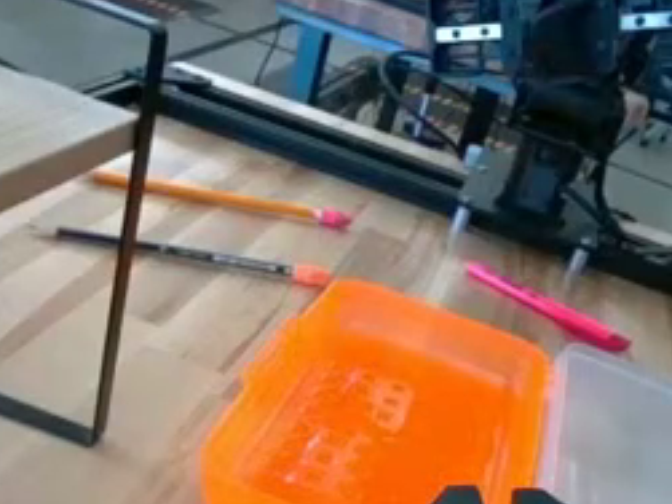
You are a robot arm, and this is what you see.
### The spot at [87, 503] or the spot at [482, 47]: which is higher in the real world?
the spot at [482, 47]

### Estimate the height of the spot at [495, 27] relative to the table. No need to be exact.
around 169 millimetres

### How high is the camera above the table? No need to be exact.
around 252 millimetres

